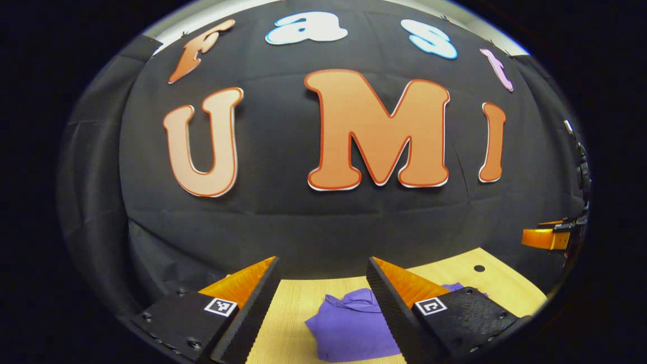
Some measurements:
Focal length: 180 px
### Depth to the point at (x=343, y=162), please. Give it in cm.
It's about 40.7 cm away.

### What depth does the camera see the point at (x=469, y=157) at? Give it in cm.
Close to 40.0 cm.

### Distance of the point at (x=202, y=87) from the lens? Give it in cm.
Depth: 36.1 cm.

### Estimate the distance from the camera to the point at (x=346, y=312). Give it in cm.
Maybe 38.9 cm.

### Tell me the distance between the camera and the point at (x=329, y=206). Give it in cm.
I'd say 44.8 cm.

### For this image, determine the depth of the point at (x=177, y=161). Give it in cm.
40.1 cm, roughly.

